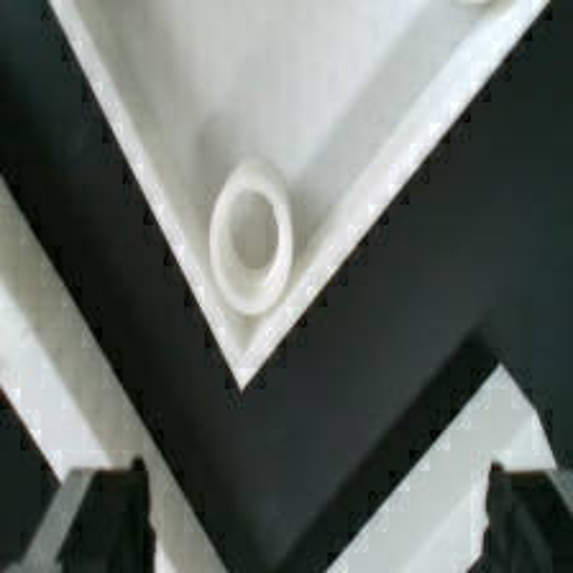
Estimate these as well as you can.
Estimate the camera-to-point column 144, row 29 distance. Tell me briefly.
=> Point column 144, row 29 is at a depth of 16.0 cm.
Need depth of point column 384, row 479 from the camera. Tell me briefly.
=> Point column 384, row 479 lies at roughly 20.5 cm from the camera.
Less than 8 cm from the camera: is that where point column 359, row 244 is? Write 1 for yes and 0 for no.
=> 0
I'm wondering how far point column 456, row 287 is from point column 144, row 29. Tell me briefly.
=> The estimated distance from point column 456, row 287 to point column 144, row 29 is 14.9 cm.
